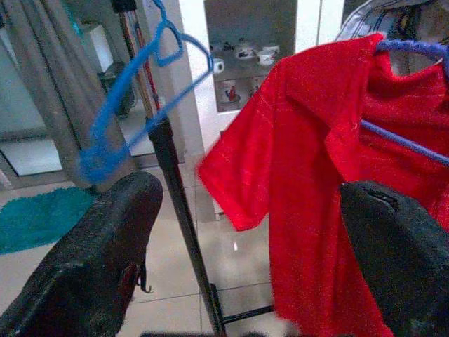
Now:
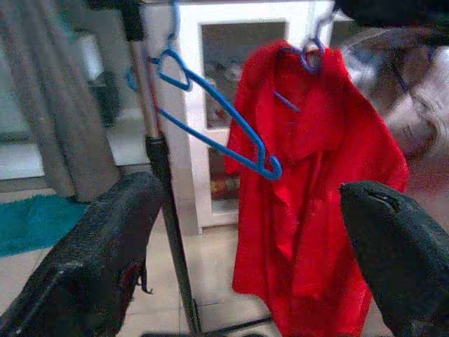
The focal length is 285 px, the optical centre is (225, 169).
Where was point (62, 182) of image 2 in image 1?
[80, 174]
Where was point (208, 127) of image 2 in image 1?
[219, 110]
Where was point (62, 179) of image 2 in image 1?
[79, 172]
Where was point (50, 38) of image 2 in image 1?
[56, 31]
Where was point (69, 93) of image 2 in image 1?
[79, 86]
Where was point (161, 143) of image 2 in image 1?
[165, 131]
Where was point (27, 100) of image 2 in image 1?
[39, 96]
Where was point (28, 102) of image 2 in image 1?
[40, 97]
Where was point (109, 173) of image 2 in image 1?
[124, 164]
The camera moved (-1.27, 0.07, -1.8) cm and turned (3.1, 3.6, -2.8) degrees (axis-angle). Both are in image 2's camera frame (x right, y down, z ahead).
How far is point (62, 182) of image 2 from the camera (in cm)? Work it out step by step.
Match in image 1: (80, 174)
Lens distortion: small
Without the rotation = (80, 174) rotated by (-3.1, -3.6, 2.8) degrees = (56, 182)
Shift in x = 56 - 62 = -6 px, too small to triangulate
Depth: about 107.3 cm
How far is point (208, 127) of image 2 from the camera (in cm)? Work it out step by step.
Match in image 1: (219, 110)
Lens distortion: small
Without the rotation = (219, 110) rotated by (-3.1, -3.6, 2.8) degrees = (204, 125)
Shift in x = 204 - 208 = -4 px, too small to triangulate
Depth: about 86.5 cm
